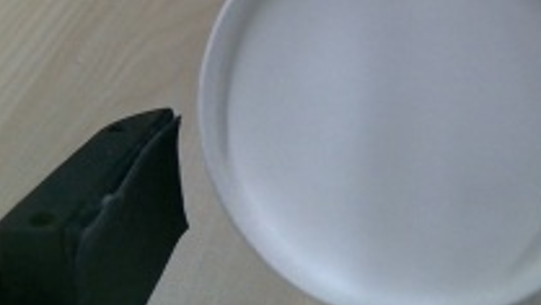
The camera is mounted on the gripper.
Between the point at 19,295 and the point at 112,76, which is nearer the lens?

the point at 19,295

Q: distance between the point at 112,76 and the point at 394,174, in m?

0.187 m

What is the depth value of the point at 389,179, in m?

0.082 m

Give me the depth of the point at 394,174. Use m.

0.082 m

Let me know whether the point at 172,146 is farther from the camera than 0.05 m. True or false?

true

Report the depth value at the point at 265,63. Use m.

0.082 m

